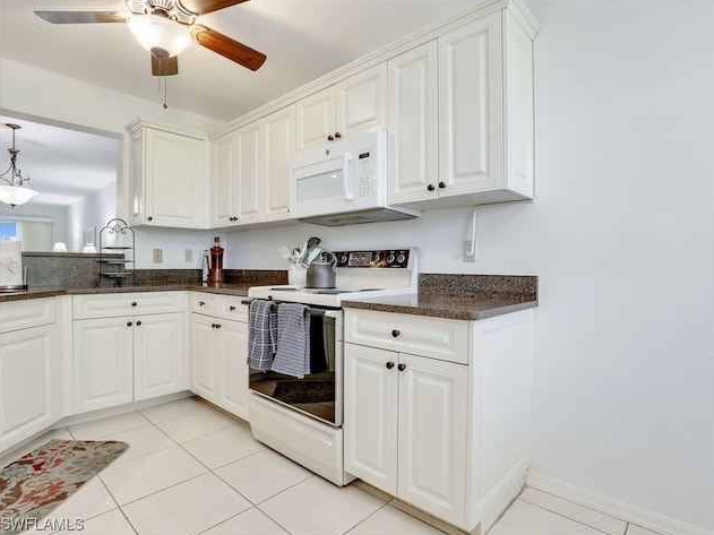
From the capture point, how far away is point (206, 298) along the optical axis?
2655mm

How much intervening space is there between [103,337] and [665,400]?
3.01 meters

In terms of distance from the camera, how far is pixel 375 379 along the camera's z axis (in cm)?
161

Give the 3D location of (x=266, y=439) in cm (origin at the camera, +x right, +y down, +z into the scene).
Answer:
(-50, 96, 214)

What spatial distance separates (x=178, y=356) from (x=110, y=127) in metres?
1.81

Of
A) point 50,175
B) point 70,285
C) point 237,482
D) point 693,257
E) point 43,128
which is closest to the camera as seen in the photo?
point 693,257

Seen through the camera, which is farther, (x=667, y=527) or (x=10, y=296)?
(x=10, y=296)

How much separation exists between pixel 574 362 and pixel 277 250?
2.17 meters

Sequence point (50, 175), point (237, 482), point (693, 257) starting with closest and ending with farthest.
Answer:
point (693, 257) < point (237, 482) < point (50, 175)

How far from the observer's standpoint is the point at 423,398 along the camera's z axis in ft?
4.77

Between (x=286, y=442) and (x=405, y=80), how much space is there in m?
1.91

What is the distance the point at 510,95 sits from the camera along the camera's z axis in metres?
1.58

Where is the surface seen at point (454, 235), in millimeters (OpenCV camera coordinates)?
(519, -169, 2049)

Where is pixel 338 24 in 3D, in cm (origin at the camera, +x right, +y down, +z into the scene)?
(-10, -130, 206)

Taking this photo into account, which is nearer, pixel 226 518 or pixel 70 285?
pixel 226 518

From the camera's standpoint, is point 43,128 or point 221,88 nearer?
point 221,88

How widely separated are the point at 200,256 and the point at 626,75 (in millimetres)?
3245

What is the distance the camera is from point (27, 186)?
5.96 meters

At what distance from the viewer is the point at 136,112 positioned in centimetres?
305

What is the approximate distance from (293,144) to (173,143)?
116cm

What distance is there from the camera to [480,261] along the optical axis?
1961 millimetres

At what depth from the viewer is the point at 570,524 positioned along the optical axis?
4.97ft

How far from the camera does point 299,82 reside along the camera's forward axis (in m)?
2.72
